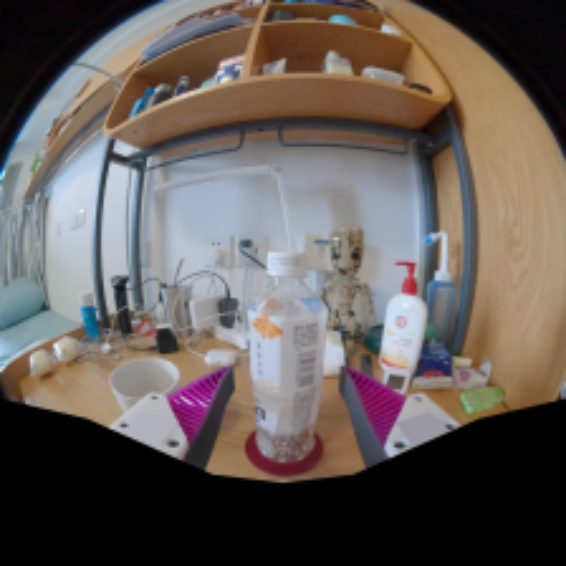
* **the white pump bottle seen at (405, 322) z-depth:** 31 centimetres.
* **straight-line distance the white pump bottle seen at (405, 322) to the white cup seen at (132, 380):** 40 centimetres.
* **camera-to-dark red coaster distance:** 17 centimetres.
